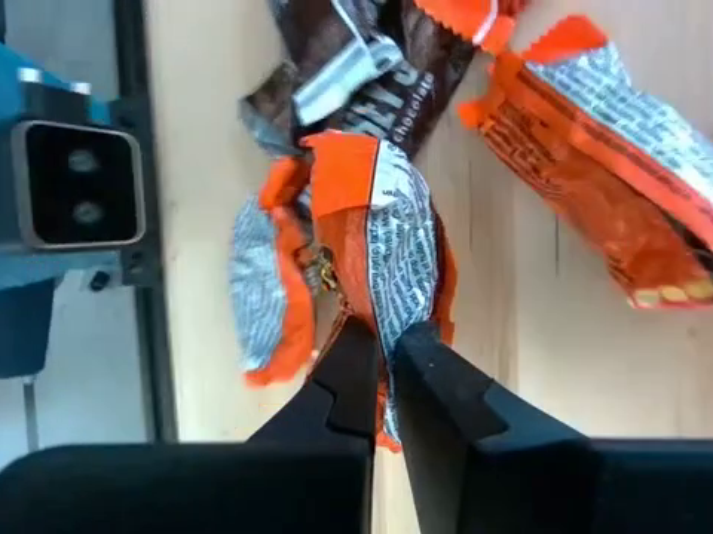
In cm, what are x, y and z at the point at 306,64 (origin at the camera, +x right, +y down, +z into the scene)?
(-1.4, -5.7, 13.5)

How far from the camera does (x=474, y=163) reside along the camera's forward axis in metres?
0.138

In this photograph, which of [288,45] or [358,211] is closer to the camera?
[358,211]

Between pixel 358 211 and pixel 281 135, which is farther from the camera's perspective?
pixel 281 135

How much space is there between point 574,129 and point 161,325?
0.561 feet

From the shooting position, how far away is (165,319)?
201mm

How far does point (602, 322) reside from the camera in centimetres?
12.6

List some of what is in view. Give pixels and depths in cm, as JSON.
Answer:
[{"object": "orange-wrapped candy", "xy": [375, 224], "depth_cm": 9.2}]

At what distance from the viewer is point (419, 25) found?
12.8cm

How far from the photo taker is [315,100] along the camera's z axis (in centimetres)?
13.3

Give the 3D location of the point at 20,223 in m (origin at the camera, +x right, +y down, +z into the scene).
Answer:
(-0.109, -0.014, 0.153)

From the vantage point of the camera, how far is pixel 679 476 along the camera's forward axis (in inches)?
1.43

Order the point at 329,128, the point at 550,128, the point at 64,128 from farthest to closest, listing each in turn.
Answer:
the point at 64,128, the point at 329,128, the point at 550,128

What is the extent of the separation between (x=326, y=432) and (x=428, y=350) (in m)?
0.032

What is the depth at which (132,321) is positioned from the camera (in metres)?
0.210

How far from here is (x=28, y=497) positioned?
0.035 m

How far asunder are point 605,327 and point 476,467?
0.087 m

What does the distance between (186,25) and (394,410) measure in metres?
0.165
